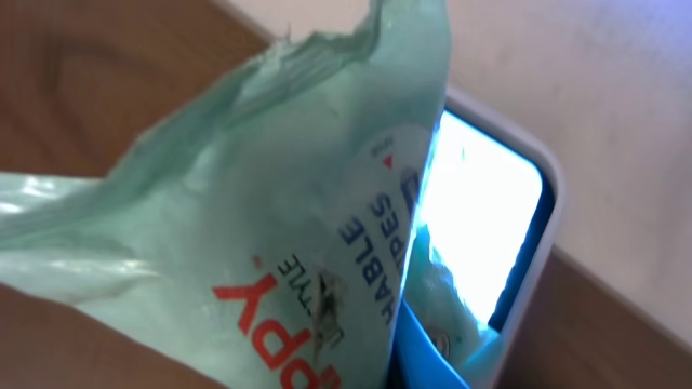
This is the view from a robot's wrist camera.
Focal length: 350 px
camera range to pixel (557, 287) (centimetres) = 21.3
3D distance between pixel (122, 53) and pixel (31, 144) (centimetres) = 6.7
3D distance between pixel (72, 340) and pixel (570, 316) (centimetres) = 25.2
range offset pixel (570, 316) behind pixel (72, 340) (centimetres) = 7.1
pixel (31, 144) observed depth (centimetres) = 16.1
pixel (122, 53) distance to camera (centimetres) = 19.3
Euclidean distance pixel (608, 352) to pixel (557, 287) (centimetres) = 4.5
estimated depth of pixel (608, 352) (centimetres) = 20.5
